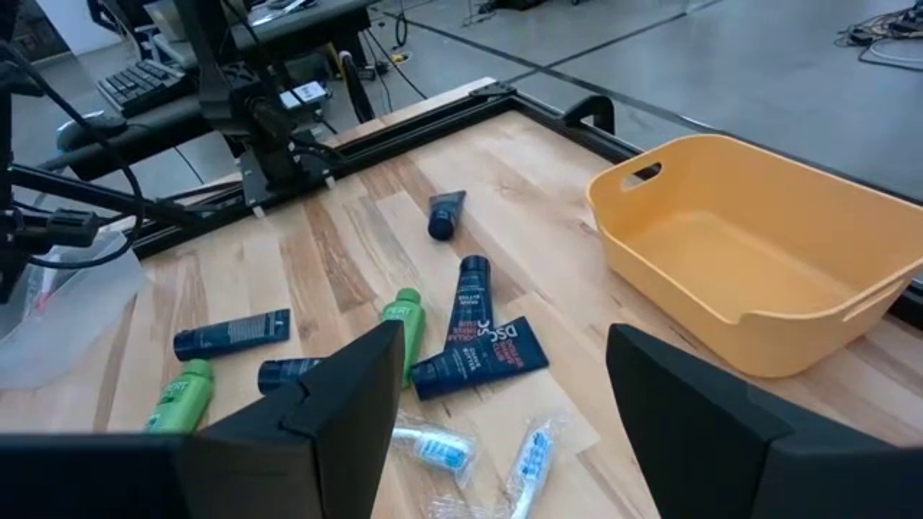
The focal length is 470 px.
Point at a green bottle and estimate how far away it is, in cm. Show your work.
Location: (183, 397)
Endpoints: (163, 389), (203, 410)
Apparent span = √((203 − 163)² + (410 − 389)²) = 45 px
Actual span ≈ 3.9 cm
Distance from the camera = focal length × actual span / apparent span = 470 × 3.9 / 45 = 40.7 cm
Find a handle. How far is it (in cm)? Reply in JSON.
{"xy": [886, 293], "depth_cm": 27.2}
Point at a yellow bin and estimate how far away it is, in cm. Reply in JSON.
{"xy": [770, 251], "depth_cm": 39.5}
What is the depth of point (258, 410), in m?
0.064
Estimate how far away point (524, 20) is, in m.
4.438
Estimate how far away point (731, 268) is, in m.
0.394
